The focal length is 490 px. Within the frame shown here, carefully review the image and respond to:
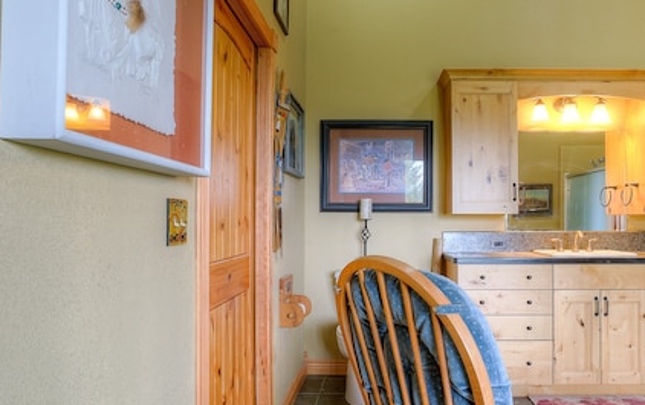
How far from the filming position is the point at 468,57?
3.60m

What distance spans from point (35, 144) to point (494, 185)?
2.97 meters

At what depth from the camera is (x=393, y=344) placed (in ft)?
3.23

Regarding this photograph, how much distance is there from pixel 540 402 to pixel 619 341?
25.6 inches

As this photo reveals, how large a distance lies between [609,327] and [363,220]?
1.79 m

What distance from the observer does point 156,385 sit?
1.25m

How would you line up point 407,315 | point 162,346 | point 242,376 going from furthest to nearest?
point 242,376, point 162,346, point 407,315

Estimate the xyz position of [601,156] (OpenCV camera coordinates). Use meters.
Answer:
(2.15, -0.35, 3.57)

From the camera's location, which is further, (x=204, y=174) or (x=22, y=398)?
(x=204, y=174)

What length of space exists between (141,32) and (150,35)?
0.13ft

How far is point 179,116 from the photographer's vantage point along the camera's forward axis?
3.93ft

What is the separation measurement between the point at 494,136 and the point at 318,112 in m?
1.30

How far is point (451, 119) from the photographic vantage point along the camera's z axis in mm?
3287

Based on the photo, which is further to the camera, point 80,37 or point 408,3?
point 408,3

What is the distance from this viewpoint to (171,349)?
1.35 m

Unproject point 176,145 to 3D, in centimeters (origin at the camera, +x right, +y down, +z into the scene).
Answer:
(-34, -13, 119)

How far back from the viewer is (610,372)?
292 cm

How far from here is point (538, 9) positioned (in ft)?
11.7

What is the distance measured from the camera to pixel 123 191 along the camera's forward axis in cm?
106

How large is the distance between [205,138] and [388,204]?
240 centimetres

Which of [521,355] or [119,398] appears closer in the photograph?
[119,398]

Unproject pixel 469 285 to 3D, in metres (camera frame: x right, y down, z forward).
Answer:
(0.93, 0.52, 2.99)

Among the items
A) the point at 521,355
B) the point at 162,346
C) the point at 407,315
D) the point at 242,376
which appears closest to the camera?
the point at 407,315
